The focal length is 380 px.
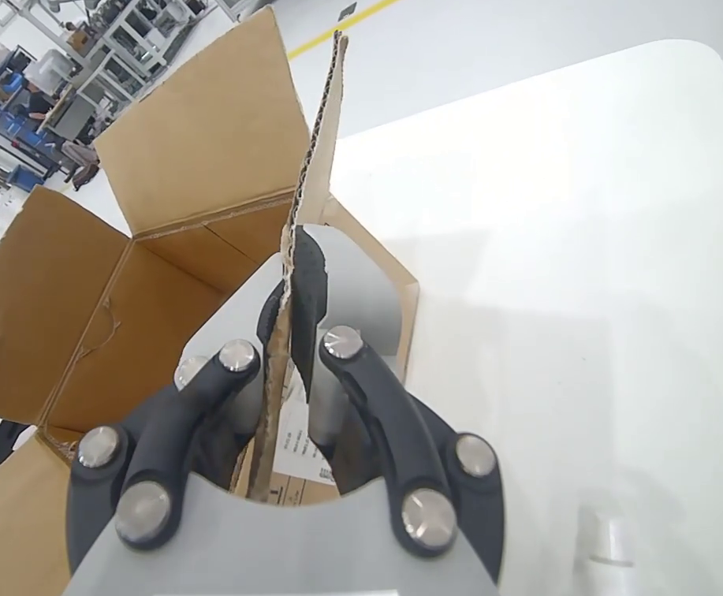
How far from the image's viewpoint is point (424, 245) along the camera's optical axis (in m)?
0.389

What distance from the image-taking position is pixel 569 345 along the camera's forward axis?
294 millimetres

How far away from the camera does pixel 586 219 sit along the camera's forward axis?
32.1 cm

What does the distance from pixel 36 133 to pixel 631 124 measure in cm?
596.6

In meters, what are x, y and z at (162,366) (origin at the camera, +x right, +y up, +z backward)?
(-0.225, -0.079, -0.414)

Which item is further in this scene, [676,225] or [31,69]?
[31,69]

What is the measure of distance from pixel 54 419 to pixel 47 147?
5672mm

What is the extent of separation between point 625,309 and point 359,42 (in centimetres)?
201.3

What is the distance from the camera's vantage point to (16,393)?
308 millimetres

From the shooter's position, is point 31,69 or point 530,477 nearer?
point 530,477

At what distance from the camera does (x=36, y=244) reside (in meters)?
0.330

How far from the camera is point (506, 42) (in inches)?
51.19

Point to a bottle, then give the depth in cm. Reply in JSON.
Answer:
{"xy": [609, 564], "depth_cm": 23.8}

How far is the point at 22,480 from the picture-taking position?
285 millimetres

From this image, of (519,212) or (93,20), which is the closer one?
(519,212)

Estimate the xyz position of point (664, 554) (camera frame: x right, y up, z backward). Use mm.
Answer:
(165, -140, -228)

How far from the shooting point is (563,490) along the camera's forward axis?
10.36 inches

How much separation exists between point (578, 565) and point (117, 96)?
17.897 ft
